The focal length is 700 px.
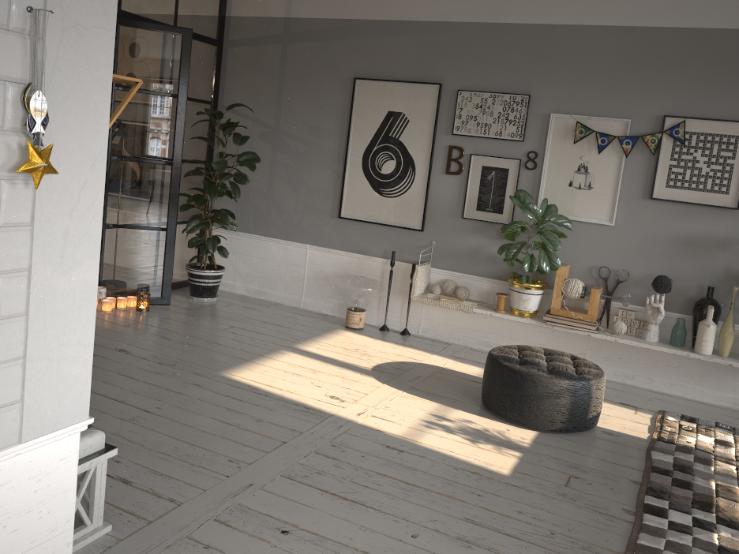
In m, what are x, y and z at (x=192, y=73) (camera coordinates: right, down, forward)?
(-1.62, -1.86, 6.29)

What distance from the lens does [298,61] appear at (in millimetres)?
6251

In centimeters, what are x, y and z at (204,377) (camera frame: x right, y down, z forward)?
(-102, 62, 435)

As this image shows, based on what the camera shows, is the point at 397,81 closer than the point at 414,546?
No

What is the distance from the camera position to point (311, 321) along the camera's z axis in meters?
6.04

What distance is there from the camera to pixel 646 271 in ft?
17.0

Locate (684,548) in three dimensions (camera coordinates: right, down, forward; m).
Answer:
(1.30, 1.12, 2.95)

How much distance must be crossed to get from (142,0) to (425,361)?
12.1 feet

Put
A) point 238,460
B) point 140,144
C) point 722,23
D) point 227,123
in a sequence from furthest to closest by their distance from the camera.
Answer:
point 227,123, point 140,144, point 722,23, point 238,460

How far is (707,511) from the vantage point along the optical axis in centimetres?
333

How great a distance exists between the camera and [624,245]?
5.23 meters

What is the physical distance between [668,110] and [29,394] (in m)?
4.61

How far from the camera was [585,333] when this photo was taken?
5124 millimetres

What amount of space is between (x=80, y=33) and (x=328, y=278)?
181 inches

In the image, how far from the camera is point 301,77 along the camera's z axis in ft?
20.5

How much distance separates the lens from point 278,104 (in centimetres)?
639

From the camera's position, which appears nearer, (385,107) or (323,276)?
(385,107)

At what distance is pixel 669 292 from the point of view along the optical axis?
499cm

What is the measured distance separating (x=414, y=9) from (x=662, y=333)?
3.23m

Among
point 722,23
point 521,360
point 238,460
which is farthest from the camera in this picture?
point 722,23

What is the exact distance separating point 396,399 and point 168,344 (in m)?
1.70

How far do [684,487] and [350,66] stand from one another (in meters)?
4.18

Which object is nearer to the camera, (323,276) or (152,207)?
(152,207)
